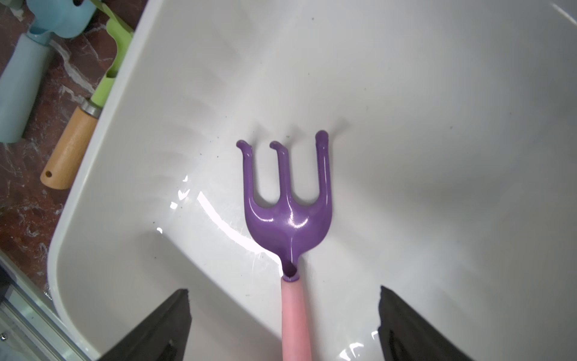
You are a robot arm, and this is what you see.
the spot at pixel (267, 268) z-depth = 6.9 in
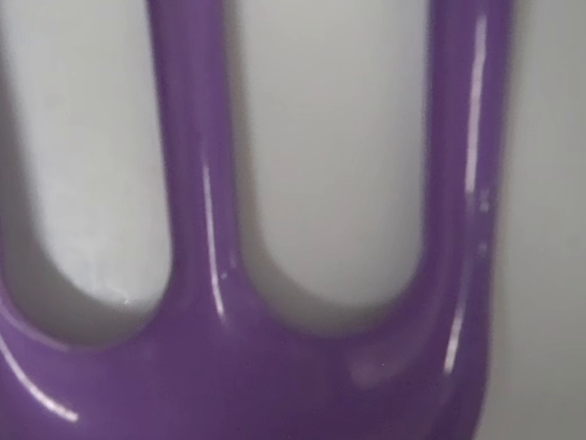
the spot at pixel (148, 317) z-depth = 3.1 in
